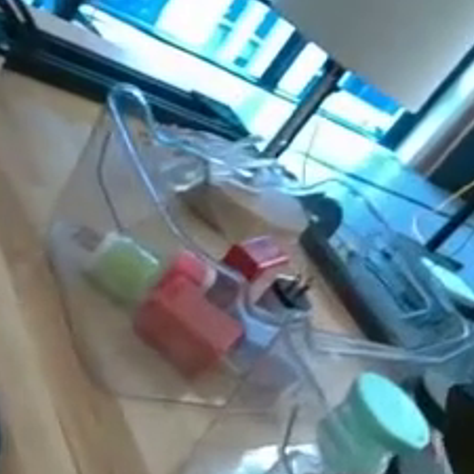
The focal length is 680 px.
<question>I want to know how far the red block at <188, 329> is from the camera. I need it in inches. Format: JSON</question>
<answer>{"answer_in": 16.5}</answer>
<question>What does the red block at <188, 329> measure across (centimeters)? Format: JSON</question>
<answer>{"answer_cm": 5.9}</answer>
